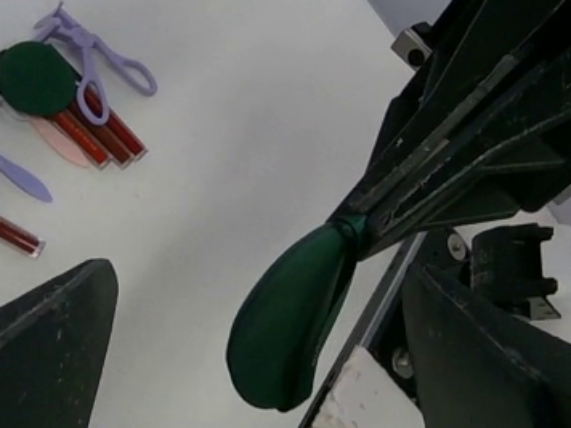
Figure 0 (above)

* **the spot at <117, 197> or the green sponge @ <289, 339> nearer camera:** the green sponge @ <289, 339>
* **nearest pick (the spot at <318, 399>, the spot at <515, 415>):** the spot at <515, 415>
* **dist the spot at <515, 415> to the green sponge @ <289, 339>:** 0.069 metres
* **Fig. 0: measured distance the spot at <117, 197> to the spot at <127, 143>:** 0.041 metres
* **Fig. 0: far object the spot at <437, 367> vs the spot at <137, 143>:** the spot at <137, 143>
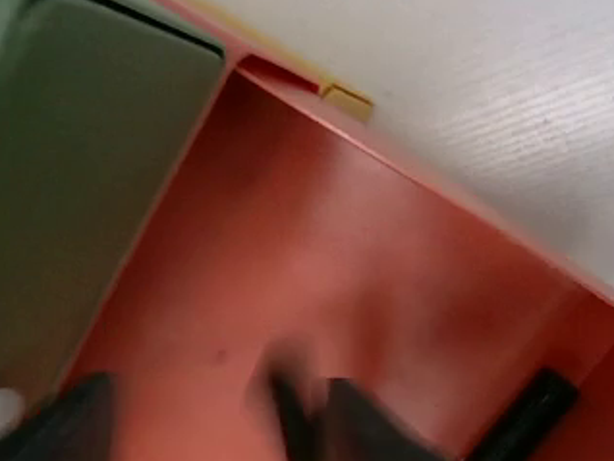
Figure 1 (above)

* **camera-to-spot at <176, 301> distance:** 0.254 metres
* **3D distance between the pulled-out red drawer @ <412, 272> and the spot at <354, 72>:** 0.110 metres
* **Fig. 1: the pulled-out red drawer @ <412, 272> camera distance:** 0.232 metres
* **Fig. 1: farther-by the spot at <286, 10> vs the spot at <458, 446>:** 0.086 metres
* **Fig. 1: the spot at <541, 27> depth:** 0.289 metres
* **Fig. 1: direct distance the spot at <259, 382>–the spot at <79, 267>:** 0.104 metres
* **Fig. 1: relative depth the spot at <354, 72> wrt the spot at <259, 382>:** 0.061 metres
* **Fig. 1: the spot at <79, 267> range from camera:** 0.161 metres
